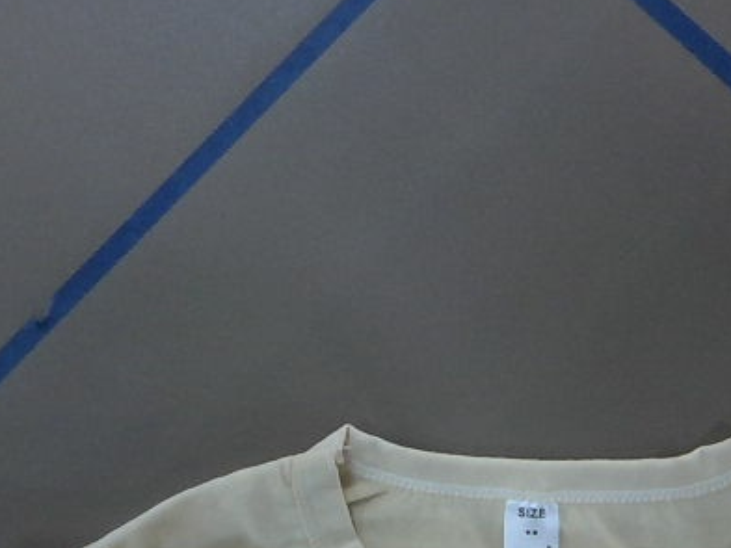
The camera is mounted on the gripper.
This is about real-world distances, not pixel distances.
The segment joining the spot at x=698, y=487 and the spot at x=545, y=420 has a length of 6 cm.
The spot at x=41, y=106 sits 37 cm from the camera.
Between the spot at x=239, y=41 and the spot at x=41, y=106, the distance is 9 cm.
